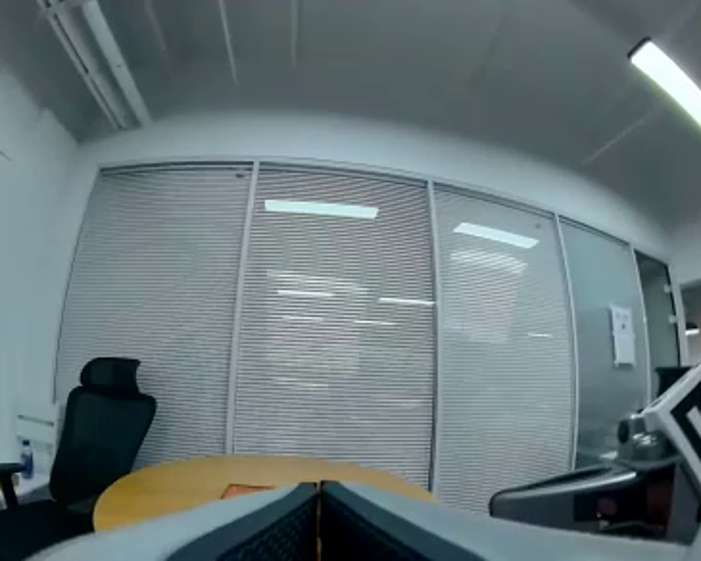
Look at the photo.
* **depth at point column 565, row 452:** 1.54 m
* **point column 329, row 106 ↔ point column 483, row 317 distance:** 1.79 m
* **point column 131, row 214 ↔ point column 565, row 452 distance:** 3.27 m
* **point column 304, row 308 depth from viewpoint:** 1.54 m
* **point column 484, row 446 distance from lens:** 1.46 m
